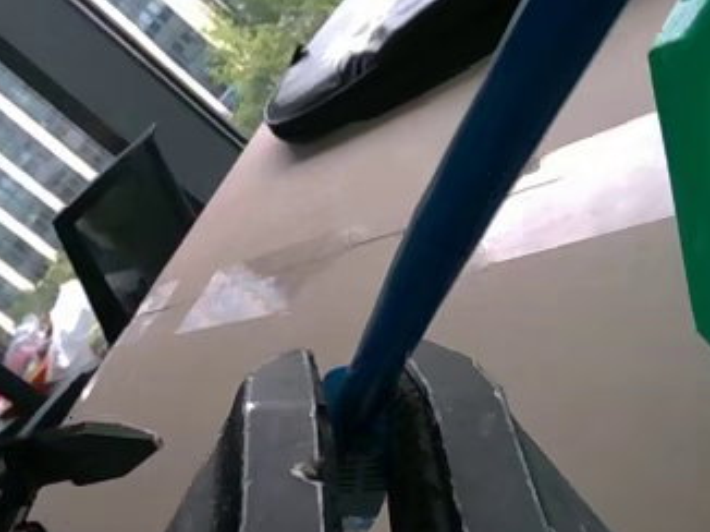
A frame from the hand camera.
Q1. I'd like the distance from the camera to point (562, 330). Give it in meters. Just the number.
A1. 0.284

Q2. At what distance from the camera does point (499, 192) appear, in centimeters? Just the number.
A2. 6.8

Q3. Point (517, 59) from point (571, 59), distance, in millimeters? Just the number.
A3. 4

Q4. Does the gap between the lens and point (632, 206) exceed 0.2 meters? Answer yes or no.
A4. yes

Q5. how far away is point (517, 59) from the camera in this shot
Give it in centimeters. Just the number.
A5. 6.4

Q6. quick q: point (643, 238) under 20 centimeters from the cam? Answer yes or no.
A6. no

